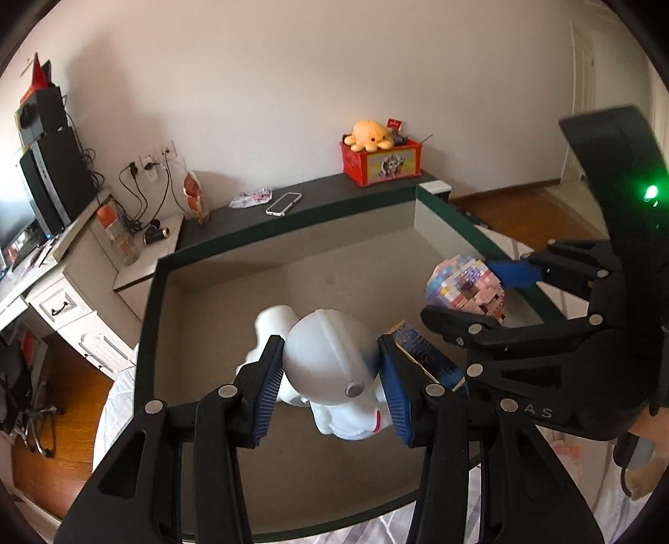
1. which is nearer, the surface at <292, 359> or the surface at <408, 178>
The surface at <292, 359>, I think.
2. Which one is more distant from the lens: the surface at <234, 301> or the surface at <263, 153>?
The surface at <263, 153> sits farther back.
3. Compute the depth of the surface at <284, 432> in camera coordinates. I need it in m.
The depth is 0.145 metres.
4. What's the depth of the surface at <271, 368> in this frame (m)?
The surface at <271, 368> sits about 0.087 metres away.
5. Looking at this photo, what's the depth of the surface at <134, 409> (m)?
0.107 metres or so.
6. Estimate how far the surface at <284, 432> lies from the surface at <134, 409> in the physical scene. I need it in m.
~0.100 metres
